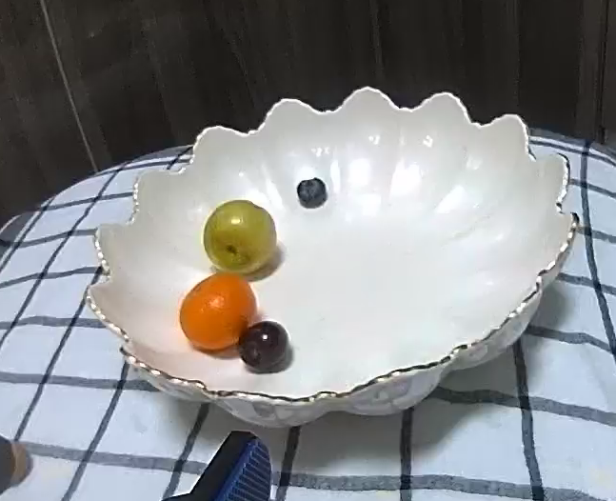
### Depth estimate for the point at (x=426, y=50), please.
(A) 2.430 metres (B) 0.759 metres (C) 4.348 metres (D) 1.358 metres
(B) 0.759 metres

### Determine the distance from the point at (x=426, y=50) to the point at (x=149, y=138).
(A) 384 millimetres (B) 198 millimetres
(A) 384 millimetres

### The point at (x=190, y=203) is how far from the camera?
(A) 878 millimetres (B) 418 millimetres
(B) 418 millimetres

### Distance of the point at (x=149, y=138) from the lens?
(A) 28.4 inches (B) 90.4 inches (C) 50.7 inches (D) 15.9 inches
(A) 28.4 inches

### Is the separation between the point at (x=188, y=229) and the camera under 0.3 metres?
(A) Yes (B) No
(B) No

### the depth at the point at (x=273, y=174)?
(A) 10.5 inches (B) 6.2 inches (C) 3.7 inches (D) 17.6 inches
(D) 17.6 inches

